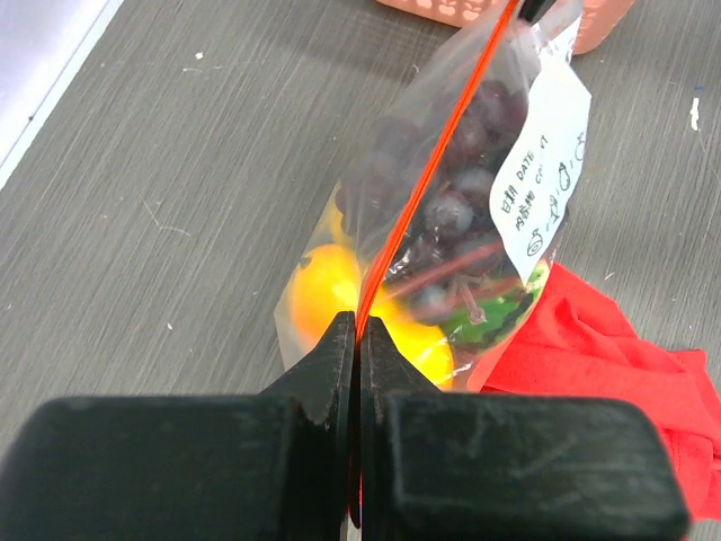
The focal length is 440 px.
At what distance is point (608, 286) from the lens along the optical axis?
35.4 cm

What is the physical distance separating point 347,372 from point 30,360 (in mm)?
387

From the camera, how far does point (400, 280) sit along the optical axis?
183mm

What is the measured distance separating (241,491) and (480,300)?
6.69 inches

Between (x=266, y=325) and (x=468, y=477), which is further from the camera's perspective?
(x=266, y=325)

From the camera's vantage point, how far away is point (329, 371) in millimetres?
94

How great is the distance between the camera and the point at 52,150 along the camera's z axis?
0.41 meters

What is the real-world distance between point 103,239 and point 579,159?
1.240 ft

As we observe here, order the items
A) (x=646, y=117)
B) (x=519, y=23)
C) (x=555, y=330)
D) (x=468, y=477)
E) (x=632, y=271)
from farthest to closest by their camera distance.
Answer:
(x=646, y=117) → (x=632, y=271) → (x=555, y=330) → (x=519, y=23) → (x=468, y=477)

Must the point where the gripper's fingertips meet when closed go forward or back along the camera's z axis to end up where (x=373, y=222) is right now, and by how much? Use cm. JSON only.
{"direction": "forward", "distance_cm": 5.4}

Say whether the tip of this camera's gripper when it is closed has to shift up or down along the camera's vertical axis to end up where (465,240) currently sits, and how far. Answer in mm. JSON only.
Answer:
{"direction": "up", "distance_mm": 30}

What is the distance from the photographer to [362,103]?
404mm

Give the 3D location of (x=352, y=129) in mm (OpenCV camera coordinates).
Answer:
(-8, -130, 398)

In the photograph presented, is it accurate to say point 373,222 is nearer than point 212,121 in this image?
Yes

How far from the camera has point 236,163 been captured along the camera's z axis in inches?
15.62

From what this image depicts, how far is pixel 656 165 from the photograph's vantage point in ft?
1.23

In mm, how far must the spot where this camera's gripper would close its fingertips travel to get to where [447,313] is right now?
55

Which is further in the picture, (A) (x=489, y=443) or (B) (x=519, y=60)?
(B) (x=519, y=60)

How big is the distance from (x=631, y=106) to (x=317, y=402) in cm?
43.5

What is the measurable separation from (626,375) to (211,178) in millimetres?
353

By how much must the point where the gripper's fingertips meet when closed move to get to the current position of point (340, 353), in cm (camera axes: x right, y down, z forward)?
(-0.3, 0.2, -4.3)

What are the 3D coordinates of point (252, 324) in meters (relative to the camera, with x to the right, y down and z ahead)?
(-0.088, 0.042, 0.362)

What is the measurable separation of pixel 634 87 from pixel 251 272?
0.38 m

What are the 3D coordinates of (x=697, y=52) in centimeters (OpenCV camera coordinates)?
(30.7, -20.1, 39.8)

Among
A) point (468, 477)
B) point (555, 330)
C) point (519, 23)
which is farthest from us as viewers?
point (555, 330)

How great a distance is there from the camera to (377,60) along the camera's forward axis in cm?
41.3

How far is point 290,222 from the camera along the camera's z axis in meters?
0.38
